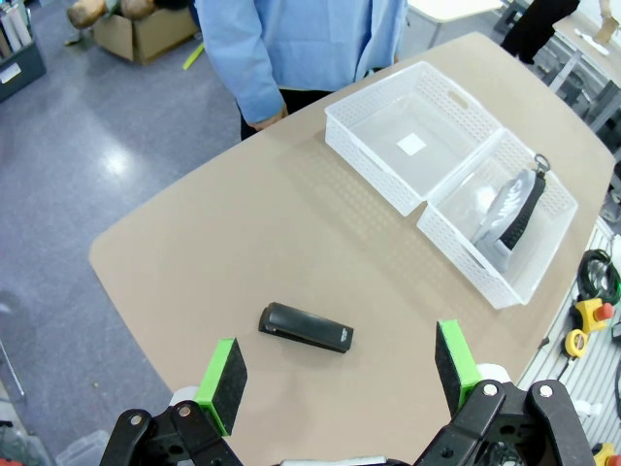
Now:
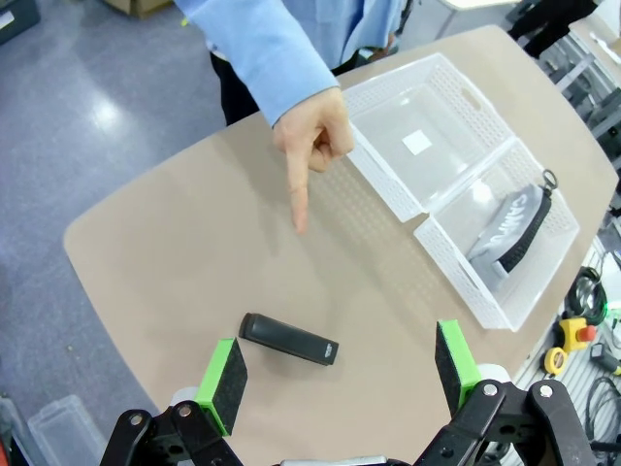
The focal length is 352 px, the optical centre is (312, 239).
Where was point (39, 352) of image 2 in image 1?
[65, 390]
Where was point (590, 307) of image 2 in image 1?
[605, 288]
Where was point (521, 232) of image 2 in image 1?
[518, 210]
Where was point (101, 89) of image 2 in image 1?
[111, 135]
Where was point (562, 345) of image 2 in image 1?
[581, 327]
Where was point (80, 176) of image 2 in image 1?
[96, 218]
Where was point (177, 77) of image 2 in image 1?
[183, 119]
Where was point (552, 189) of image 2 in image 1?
[545, 171]
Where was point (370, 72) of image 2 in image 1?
[362, 84]
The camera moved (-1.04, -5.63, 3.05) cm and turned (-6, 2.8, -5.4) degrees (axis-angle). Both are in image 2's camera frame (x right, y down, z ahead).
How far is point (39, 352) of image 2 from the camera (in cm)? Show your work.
In image 1: (65, 390)
Lens distortion: too large to triangulate
Depth ≈ 104.7 cm
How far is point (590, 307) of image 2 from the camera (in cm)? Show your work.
In image 1: (605, 288)
Lens distortion: too large to triangulate
Depth ≈ 72.6 cm
